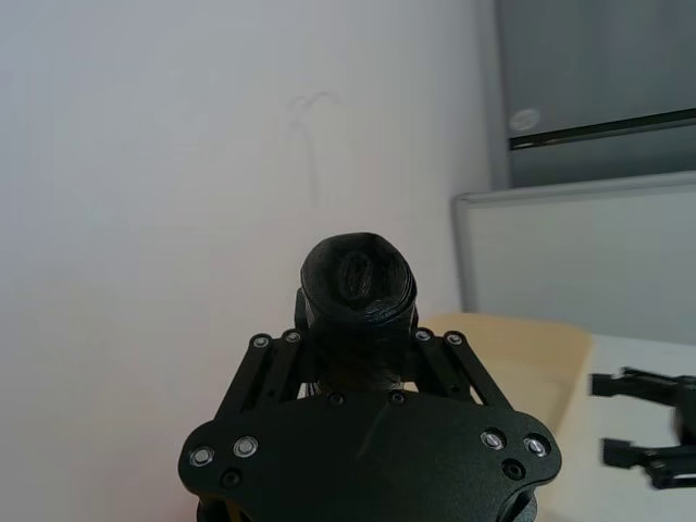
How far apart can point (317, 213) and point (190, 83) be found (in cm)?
20.5

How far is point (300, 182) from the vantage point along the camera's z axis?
1.645 feet

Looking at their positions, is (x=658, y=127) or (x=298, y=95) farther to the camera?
(x=658, y=127)

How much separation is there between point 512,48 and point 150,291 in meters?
1.07

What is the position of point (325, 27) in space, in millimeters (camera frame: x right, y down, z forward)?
(-26, -291, 528)

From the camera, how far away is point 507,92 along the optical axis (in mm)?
1086

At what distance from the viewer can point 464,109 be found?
2.929 feet

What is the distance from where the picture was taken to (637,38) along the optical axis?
935 mm

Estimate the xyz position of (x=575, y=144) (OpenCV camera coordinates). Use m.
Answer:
(0.557, -0.289, 1.035)

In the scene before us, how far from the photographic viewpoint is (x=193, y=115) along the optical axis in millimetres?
383

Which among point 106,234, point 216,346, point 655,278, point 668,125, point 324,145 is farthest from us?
point 668,125

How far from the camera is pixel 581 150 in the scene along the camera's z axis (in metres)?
1.03

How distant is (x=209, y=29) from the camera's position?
0.39 meters

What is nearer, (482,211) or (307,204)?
(307,204)

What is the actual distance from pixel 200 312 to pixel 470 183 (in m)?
0.70

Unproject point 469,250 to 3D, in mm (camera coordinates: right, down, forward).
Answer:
(256, -25, 895)

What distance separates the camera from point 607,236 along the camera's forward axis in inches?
30.35

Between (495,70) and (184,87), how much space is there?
0.89 metres

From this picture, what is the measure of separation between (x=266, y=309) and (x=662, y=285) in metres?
0.70

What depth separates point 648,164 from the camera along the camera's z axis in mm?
973

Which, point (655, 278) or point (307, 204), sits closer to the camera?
point (307, 204)

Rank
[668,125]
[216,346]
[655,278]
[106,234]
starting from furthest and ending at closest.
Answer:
[668,125]
[655,278]
[216,346]
[106,234]

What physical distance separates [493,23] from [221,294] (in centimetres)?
98.7
